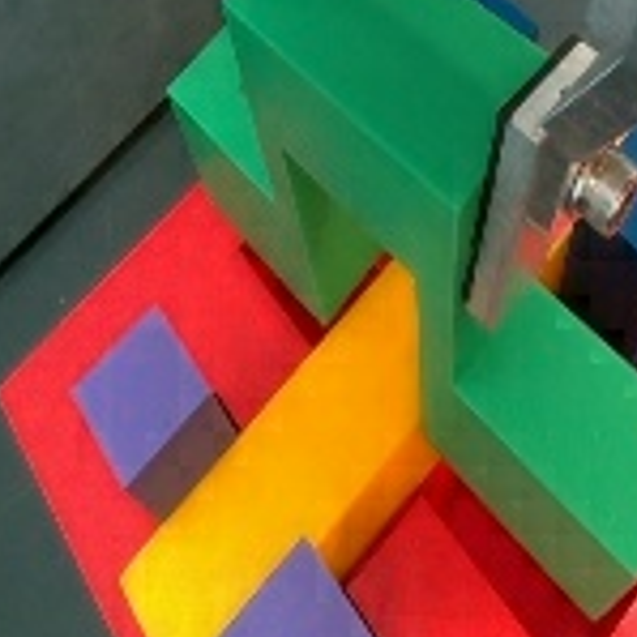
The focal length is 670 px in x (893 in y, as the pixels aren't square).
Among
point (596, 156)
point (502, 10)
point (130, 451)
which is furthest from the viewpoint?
point (502, 10)

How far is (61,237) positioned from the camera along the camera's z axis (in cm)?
35.6

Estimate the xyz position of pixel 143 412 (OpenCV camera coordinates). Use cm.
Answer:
(-4.8, 1.9, 18.6)

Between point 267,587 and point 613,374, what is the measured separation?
93mm

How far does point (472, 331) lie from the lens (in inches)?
6.13

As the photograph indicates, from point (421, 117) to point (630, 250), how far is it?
8.8 centimetres

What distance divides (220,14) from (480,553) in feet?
0.865

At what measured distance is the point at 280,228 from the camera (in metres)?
0.205

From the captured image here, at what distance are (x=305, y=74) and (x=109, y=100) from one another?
255mm

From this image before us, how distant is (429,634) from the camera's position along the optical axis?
20.4 centimetres

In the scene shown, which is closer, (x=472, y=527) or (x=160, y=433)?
(x=160, y=433)

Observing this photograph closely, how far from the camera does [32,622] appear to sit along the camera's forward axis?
11.15 inches

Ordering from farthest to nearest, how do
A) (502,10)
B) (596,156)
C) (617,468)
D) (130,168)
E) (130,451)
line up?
1. (130,168)
2. (502,10)
3. (130,451)
4. (617,468)
5. (596,156)

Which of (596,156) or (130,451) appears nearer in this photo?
(596,156)

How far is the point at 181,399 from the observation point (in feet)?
0.607

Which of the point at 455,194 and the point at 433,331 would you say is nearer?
the point at 455,194

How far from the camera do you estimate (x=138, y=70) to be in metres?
0.361

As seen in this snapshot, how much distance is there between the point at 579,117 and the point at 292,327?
0.522ft

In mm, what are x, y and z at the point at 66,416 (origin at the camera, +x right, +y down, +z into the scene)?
(-94, 27, 253)

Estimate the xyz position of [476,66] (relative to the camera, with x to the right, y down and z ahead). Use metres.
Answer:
(0.031, -0.037, 0.128)

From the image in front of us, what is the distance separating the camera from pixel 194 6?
0.368 meters

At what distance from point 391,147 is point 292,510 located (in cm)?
9.9

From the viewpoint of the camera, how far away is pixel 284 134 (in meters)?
0.158
